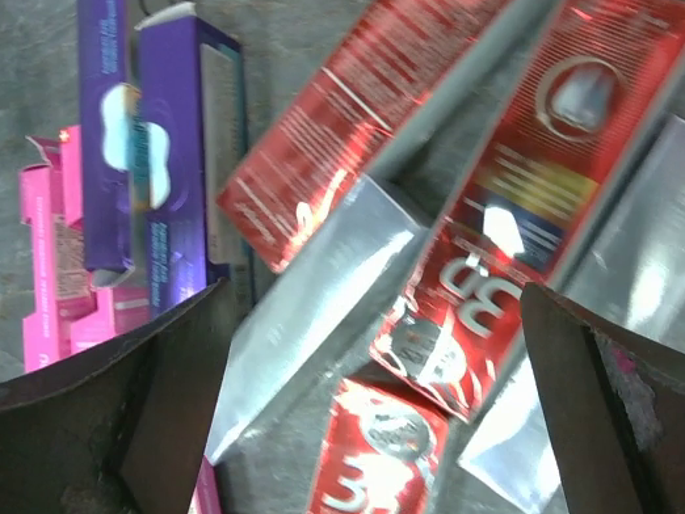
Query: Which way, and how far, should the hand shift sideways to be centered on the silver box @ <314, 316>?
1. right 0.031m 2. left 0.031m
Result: 2. left 0.031m
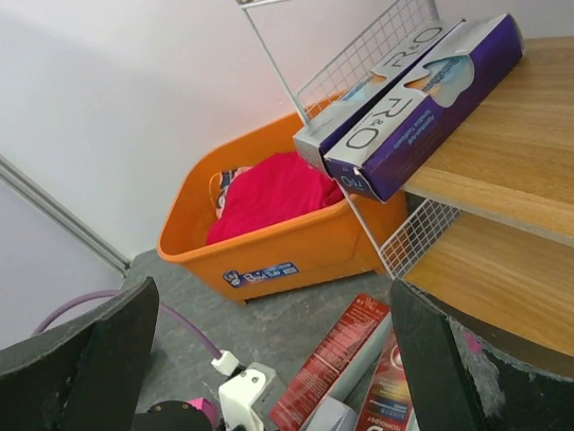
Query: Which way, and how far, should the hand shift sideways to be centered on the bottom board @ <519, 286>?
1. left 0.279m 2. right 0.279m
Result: 2. right 0.279m
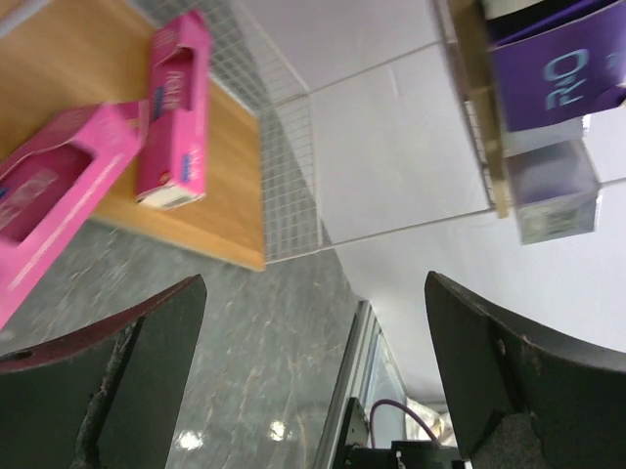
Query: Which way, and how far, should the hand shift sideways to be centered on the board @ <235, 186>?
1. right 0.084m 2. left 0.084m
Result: 2. left 0.084m
